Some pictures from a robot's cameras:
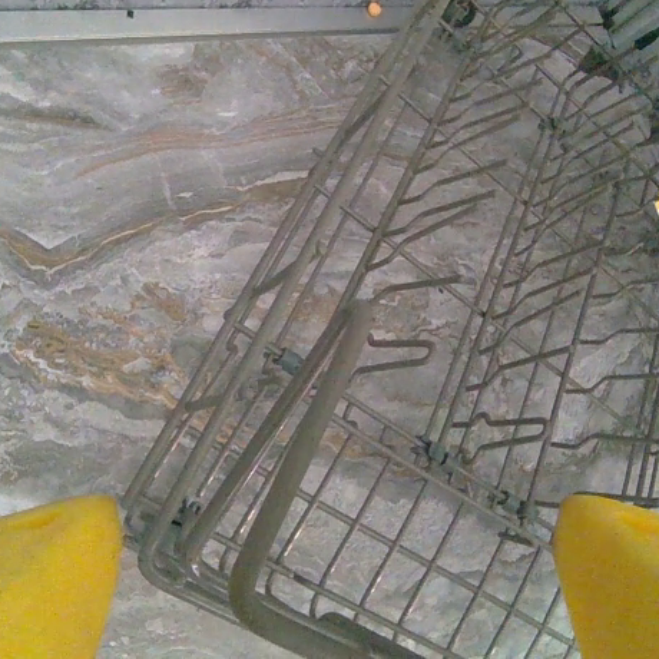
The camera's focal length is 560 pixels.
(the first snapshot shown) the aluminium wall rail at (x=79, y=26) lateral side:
left
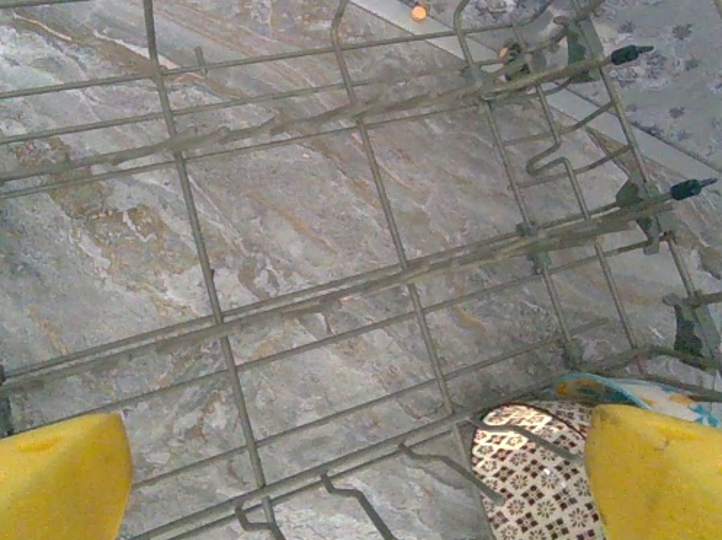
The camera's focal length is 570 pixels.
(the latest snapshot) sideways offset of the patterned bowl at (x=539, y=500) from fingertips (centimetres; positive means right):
10.6
